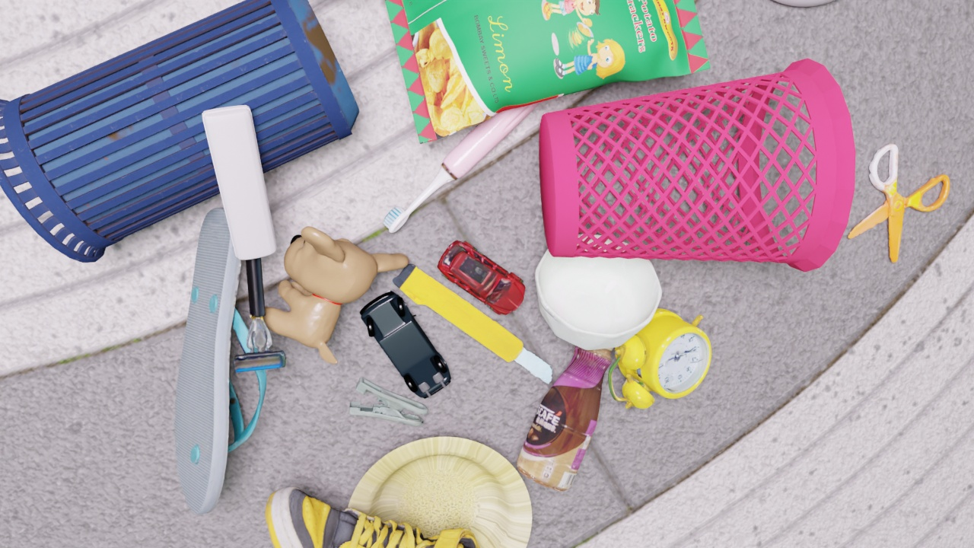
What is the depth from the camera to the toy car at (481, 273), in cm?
67.2
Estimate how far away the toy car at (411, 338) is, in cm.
67.2
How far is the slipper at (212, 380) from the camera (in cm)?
63.3
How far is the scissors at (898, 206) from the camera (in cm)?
73.1
